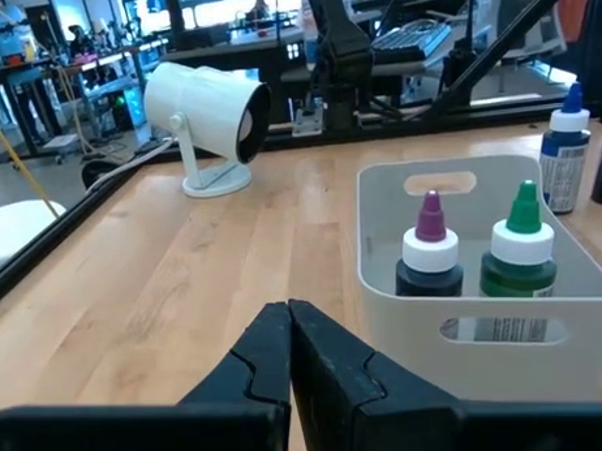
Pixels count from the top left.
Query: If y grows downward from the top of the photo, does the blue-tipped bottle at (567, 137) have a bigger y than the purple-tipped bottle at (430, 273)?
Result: no
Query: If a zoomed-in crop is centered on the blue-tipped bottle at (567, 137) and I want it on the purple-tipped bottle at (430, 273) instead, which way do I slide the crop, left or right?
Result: left
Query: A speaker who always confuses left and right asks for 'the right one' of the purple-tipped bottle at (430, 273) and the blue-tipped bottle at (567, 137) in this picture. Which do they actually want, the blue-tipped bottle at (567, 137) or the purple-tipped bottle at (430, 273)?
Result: the purple-tipped bottle
